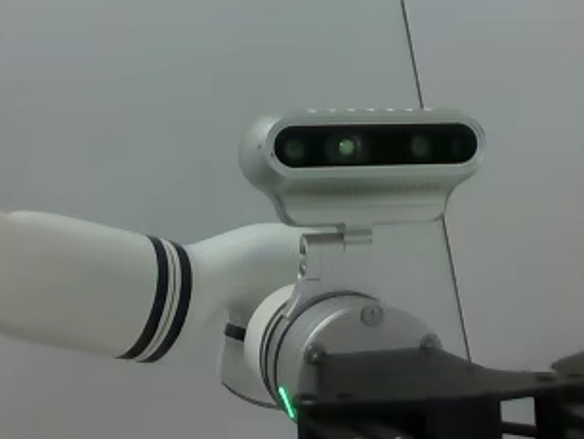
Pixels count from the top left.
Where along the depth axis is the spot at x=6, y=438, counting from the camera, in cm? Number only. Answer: 71.1
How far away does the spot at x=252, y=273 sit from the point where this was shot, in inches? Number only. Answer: 20.5
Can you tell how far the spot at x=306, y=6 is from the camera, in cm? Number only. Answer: 69.3
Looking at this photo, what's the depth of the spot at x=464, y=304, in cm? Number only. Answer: 70.0
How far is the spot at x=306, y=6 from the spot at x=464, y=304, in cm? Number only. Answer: 20.4
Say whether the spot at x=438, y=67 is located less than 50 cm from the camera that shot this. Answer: no
